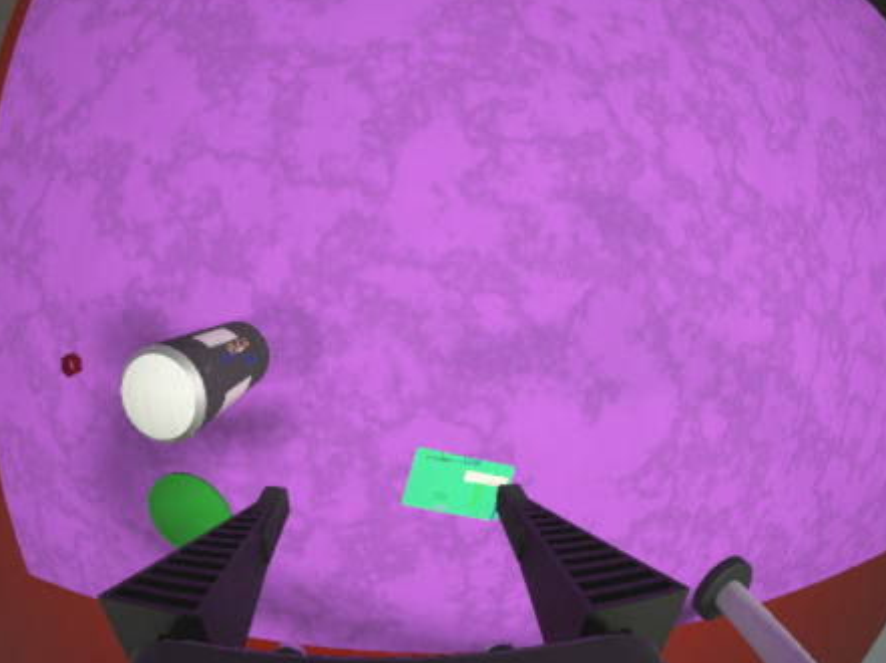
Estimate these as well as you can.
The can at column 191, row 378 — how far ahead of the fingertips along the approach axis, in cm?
7.2 cm
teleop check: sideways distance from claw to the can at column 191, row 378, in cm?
Left 9.8 cm
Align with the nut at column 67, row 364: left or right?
Left
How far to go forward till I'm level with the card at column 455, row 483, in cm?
20.2 cm
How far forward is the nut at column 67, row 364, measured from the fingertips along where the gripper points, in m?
0.200 m
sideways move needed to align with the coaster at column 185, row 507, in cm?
Left 18.7 cm
